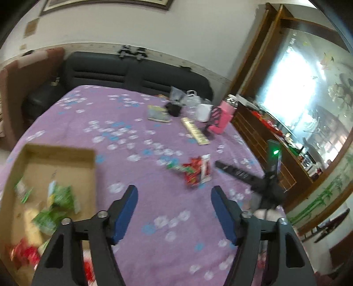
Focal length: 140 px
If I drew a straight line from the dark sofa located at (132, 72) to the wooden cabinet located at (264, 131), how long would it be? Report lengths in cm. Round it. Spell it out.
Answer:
one hundred thirty-six centimetres
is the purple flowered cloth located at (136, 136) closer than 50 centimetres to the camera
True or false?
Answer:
true
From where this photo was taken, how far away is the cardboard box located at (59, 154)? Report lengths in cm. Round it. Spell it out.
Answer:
twenty-one centimetres
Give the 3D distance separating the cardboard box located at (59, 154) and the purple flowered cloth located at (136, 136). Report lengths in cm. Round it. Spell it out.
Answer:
twenty-two centimetres
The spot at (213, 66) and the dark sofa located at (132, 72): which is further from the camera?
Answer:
the spot at (213, 66)
